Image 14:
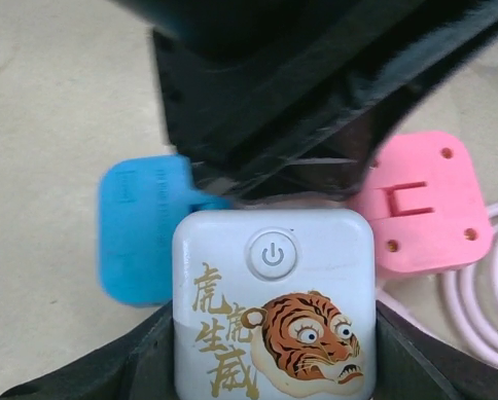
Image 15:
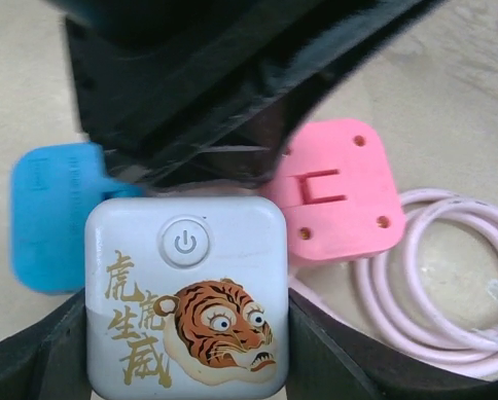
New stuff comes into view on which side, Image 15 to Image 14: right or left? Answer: Left
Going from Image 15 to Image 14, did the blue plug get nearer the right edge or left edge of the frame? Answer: Right edge
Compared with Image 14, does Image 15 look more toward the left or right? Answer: Right
